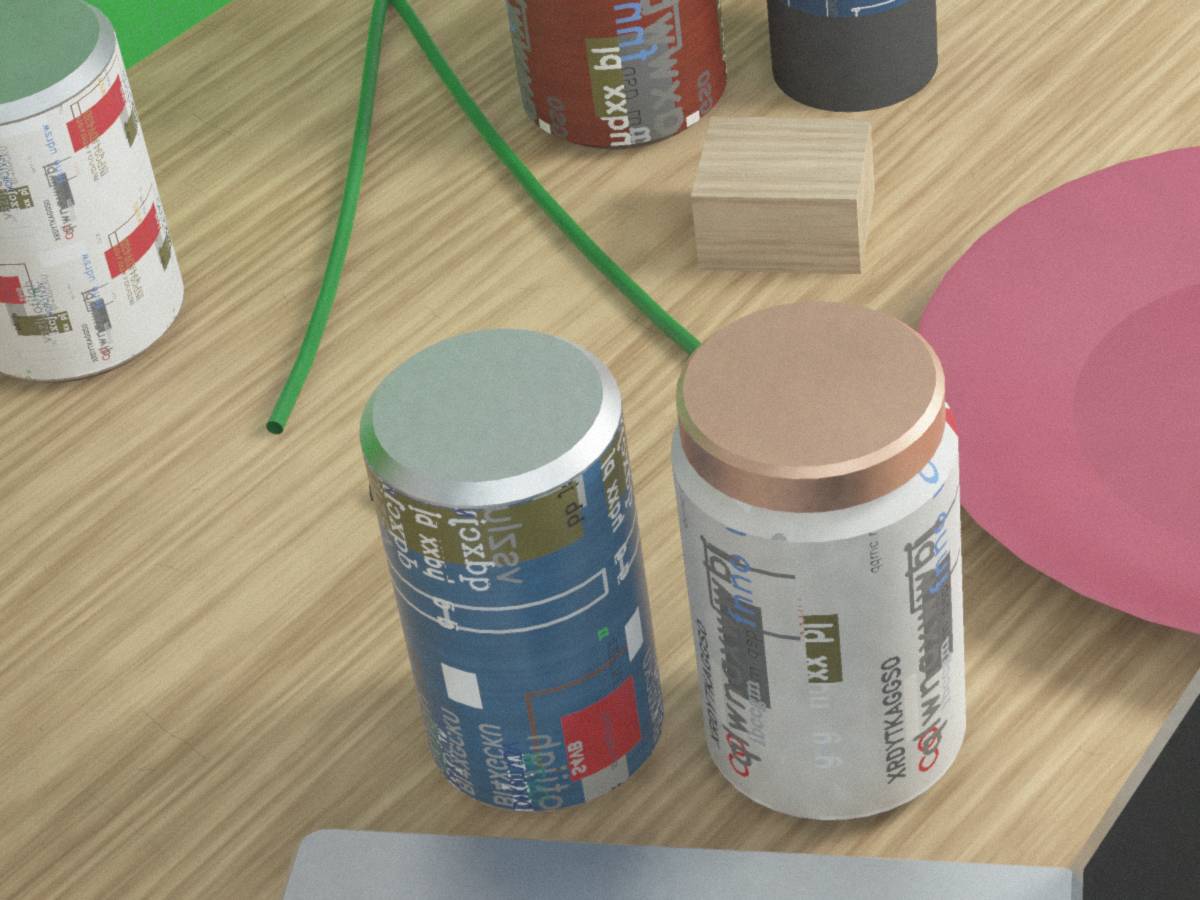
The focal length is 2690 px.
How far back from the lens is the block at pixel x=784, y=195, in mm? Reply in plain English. Depth: 872mm.
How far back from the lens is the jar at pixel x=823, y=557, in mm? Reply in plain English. Depth: 644mm.
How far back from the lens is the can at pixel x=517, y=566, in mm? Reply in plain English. Depth: 663mm.
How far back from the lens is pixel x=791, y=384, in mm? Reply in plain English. Depth: 654mm.
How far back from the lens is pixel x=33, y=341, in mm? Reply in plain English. Depth: 874mm.
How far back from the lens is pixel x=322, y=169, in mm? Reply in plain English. Depth: 964mm.
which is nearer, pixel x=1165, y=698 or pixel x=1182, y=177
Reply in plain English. Closer: pixel x=1165, y=698
